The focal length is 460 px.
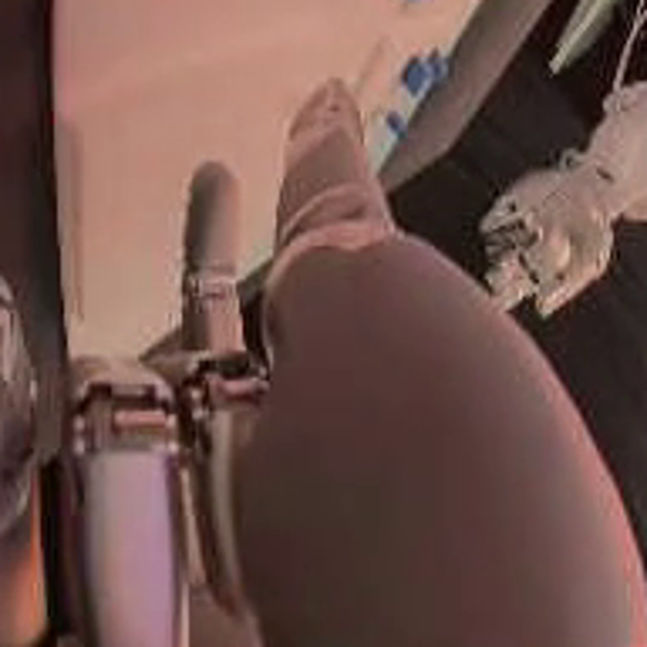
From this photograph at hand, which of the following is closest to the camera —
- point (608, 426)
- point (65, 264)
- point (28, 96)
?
point (28, 96)

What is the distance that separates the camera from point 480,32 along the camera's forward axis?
45.9 cm

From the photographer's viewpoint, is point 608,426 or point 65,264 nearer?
point 65,264

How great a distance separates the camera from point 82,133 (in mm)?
146

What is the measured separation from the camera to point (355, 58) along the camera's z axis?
0.268 meters

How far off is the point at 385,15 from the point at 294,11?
0.289 feet

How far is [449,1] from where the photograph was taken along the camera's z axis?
11.93 inches

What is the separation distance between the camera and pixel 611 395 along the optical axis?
4.801ft

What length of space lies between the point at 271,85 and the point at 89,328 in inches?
5.87

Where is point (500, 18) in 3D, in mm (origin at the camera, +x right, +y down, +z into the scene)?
(217, -292, 479)

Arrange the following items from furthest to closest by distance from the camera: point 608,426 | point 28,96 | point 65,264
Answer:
point 608,426 > point 65,264 > point 28,96

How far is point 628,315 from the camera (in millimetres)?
1758

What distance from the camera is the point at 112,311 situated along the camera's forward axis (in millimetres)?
252

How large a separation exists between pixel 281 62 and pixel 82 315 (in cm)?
15.1

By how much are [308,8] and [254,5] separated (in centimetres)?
3.8

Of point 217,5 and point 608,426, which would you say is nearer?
point 217,5

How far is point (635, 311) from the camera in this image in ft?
5.922

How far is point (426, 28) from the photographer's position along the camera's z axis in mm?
311

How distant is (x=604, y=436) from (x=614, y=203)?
1.224 m

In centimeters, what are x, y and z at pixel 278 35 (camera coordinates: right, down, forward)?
(-2.0, -10.8, 19.5)

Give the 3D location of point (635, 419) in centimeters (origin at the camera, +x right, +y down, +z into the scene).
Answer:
(119.2, 29.6, 150.1)

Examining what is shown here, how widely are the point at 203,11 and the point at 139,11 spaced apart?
0.029m
